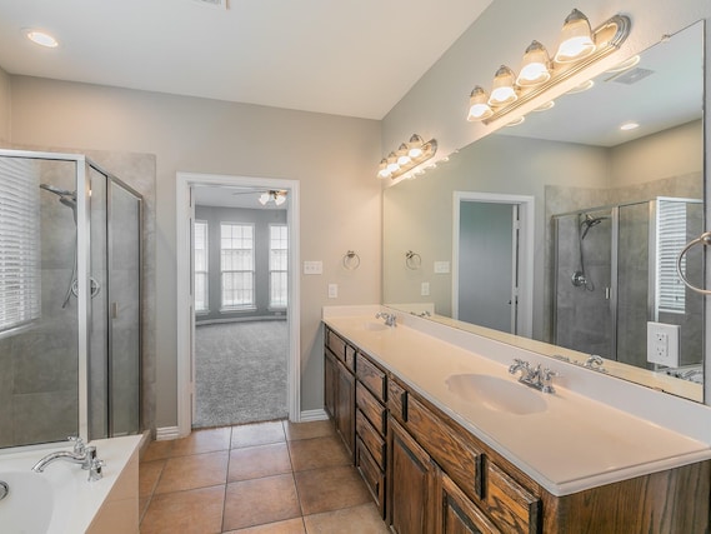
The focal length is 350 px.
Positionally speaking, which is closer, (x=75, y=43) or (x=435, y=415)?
(x=435, y=415)

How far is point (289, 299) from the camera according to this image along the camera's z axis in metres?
2.97

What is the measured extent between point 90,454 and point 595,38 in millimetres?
2498

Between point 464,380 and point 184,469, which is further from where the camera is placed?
point 184,469

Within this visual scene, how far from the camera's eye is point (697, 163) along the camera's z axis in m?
0.99

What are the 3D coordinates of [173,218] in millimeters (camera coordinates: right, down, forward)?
(-1418, -378, 2668)

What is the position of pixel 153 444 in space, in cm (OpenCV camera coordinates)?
(-152, 133, 258)

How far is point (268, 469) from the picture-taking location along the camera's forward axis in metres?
2.27

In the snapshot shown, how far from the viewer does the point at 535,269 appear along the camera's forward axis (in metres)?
1.62

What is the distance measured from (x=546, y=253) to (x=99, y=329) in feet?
7.98

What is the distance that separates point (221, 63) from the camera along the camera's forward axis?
2.28 m

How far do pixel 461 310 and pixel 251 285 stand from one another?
6.21 m

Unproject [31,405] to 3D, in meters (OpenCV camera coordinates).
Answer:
(-2.03, 0.87, 2.14)

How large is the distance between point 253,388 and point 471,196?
2933 millimetres

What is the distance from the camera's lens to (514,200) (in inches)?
67.4

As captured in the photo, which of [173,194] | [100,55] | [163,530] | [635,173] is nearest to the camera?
[635,173]

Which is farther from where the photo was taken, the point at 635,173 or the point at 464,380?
the point at 464,380

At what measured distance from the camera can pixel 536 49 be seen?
4.55 ft

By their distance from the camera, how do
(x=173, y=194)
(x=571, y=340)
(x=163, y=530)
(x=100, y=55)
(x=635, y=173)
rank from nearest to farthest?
(x=635, y=173) → (x=571, y=340) → (x=163, y=530) → (x=100, y=55) → (x=173, y=194)

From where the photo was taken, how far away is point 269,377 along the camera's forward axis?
157 inches

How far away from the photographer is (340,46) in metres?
2.10

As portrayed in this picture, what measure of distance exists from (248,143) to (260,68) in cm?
63

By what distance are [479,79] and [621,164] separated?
956 mm
